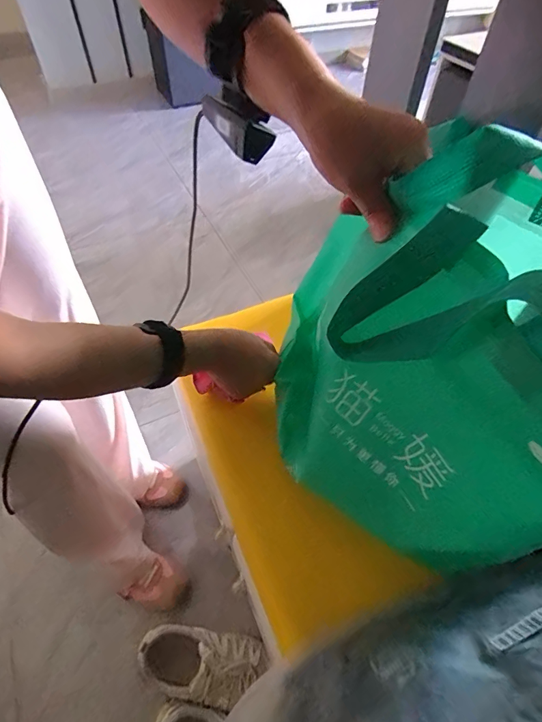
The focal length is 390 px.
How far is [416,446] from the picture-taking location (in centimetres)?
32.0

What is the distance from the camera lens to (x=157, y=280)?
1.817 meters

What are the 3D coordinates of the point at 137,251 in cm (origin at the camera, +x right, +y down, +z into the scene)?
(-61.1, -50.2, 180.7)

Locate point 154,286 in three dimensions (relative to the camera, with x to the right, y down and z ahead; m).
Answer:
(-0.537, -0.345, 1.820)

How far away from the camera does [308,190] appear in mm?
1724

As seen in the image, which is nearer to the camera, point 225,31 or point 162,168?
point 225,31

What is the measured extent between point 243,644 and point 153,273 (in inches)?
59.90

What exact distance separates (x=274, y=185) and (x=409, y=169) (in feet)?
5.455

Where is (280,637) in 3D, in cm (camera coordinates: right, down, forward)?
(0.9, 26.6, 38.0)

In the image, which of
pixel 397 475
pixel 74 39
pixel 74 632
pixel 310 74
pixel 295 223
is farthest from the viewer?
pixel 74 39

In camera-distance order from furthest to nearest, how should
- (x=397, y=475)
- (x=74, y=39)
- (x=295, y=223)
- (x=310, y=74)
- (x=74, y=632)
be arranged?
(x=74, y=39), (x=295, y=223), (x=74, y=632), (x=397, y=475), (x=310, y=74)

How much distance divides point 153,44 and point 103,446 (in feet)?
7.074

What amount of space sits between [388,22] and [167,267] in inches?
61.00

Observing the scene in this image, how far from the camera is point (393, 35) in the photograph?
14.91 inches

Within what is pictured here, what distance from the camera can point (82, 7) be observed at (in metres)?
1.913

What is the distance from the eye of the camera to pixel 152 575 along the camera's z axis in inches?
29.21

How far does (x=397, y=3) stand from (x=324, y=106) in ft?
0.695

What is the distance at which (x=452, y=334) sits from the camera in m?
0.248

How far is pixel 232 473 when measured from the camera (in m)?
0.469

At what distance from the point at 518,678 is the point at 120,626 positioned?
0.783m

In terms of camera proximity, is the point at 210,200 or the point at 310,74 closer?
the point at 310,74

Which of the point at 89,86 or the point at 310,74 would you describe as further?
the point at 89,86

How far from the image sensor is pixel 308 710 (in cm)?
26.4
